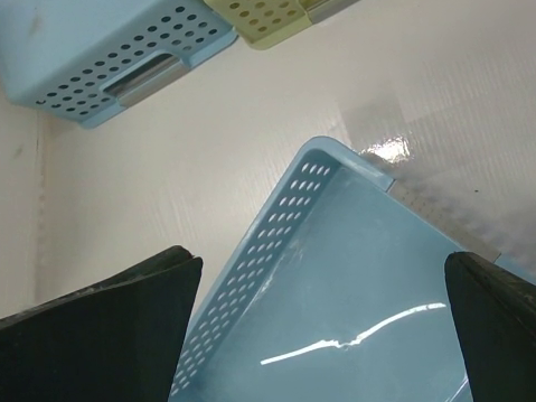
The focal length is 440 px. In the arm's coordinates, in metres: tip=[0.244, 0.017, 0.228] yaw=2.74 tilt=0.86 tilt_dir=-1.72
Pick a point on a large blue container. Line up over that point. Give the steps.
Large blue container: pixel (321, 366)
Going straight down, the gripper lands at: (400, 211)
Offset right in the picture ≈ -0.068 m
Offset up in the picture ≈ -0.140 m
Picture right, in the arm's axes = (cos(yaw), sin(yaw)) = (cos(2.74), sin(2.74)) = (-0.920, 0.391)
Picture up, in the arm's axes = (-sin(yaw), cos(yaw)) = (-0.391, -0.920)
Move = offset right × picture right + offset up × picture up = -0.068 × (-0.920, 0.391) + (-0.140) × (-0.391, -0.920) = (0.117, 0.102) m
Goal = tip + move = (0.244, 0.017) + (0.117, 0.102) = (0.361, 0.119) m
Distance to move = √(0.117² + 0.102²) = 0.155 m
Already lined up (within 0.02 m)? 0.155 ≥ 0.02, so no
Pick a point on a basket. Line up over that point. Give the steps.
Basket: pixel (92, 22)
Going straight down, the gripper lands at: (400, 211)
Offset right in the picture ≈ -0.234 m
Offset up in the picture ≈ 0.149 m
Picture right, in the arm's axes = (cos(yaw), sin(yaw)) = (cos(2.74), sin(2.74)) = (-0.920, 0.391)
Picture up, in the arm's axes = (-sin(yaw), cos(yaw)) = (-0.391, -0.920)
Move = offset right × picture right + offset up × picture up = -0.234 × (-0.920, 0.391) + 0.149 × (-0.391, -0.920) = (0.157, -0.229) m
Goal = tip + move = (0.244, 0.017) + (0.157, -0.229) = (0.401, -0.212) m
Distance to move = √(0.157² + (-0.229)²) = 0.278 m
Already lined up (within 0.02 m)? 0.278 ≥ 0.02, so no
